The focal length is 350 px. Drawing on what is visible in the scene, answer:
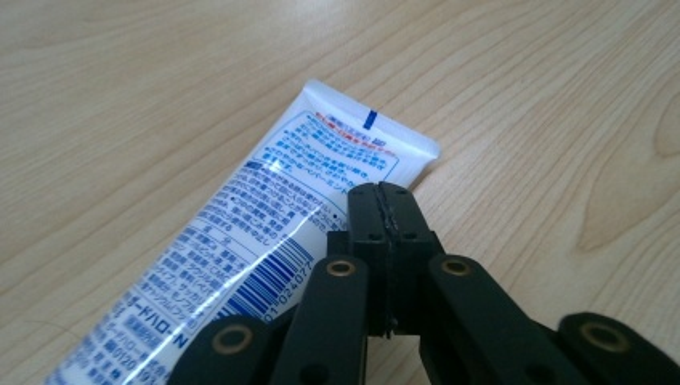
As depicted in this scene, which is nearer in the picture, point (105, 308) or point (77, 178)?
point (105, 308)

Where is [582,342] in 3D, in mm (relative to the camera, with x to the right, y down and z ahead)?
(39, 24, 55)

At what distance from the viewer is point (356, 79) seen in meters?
0.158

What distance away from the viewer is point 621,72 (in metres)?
0.156

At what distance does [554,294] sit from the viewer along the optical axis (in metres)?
0.117

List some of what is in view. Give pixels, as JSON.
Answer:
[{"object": "tube", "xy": [239, 241]}]

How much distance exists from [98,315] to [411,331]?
10.6 cm

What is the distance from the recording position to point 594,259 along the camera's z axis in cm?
12.2

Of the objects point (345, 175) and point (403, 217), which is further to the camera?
point (345, 175)

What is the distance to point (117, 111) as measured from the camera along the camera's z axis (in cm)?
15.4

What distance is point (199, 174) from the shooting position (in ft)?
0.459

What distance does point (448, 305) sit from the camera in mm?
62

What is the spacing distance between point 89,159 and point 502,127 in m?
0.173

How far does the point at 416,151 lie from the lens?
12.9cm

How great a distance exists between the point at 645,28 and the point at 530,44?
0.187ft

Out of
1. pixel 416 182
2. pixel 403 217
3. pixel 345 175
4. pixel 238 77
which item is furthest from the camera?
pixel 238 77

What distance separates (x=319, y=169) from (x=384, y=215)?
0.045 metres

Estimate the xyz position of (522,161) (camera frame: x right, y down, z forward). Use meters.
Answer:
(0.073, -0.013, 0.138)
